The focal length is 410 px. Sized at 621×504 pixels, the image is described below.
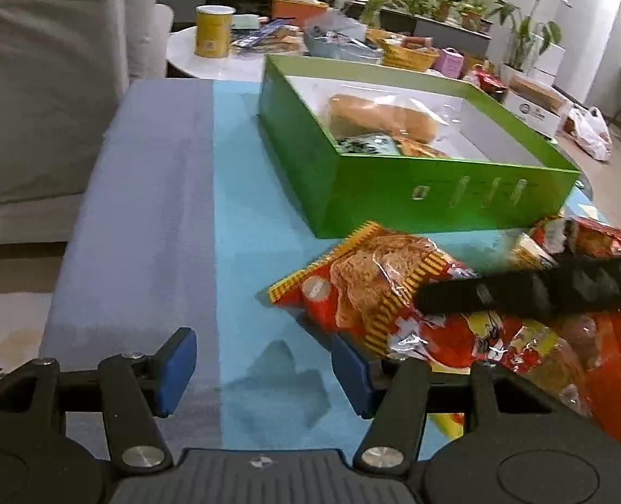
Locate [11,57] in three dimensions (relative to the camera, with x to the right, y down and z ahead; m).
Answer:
(-0.345, -0.231, 0.342)

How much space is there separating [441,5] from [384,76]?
2.46 meters

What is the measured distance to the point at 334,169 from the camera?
253 mm

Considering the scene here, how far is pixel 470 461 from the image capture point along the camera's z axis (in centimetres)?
5.9

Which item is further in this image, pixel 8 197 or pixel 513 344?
pixel 8 197

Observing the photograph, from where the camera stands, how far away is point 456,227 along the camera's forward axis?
1.077ft

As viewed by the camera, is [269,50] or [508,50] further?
[508,50]

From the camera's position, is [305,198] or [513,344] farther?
[305,198]

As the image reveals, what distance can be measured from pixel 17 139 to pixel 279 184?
464mm

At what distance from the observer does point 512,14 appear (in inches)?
97.94

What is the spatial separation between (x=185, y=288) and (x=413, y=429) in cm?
18.5

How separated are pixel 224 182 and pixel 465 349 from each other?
0.724 ft

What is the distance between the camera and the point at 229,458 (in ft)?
0.20

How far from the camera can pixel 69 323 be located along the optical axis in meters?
0.19

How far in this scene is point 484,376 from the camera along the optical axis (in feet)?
0.30

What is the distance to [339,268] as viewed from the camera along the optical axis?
213 mm

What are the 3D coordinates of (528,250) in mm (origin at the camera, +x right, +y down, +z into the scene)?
(162, 0, 272)

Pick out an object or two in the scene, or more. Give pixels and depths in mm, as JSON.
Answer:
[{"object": "orange-and-red chip bag", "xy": [371, 281], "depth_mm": 203}, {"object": "round white table", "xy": [207, 66], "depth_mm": 790}, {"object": "green box", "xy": [425, 194], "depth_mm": 289}, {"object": "bread loaf", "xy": [381, 117], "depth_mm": 329}, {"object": "yellow can", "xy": [213, 31], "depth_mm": 794}]
